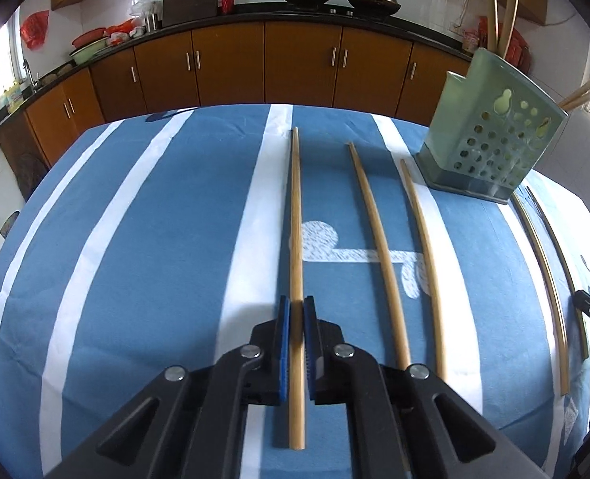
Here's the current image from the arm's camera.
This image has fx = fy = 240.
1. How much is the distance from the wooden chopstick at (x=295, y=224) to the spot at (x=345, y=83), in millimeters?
1235
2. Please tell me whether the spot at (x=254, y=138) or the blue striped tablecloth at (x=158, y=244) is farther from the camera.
spot at (x=254, y=138)
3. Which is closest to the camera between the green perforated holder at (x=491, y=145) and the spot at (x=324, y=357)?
spot at (x=324, y=357)
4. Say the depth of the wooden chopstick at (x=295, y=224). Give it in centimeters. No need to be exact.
16
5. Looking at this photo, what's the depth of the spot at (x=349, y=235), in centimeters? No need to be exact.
16
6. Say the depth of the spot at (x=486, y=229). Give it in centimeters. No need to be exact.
17
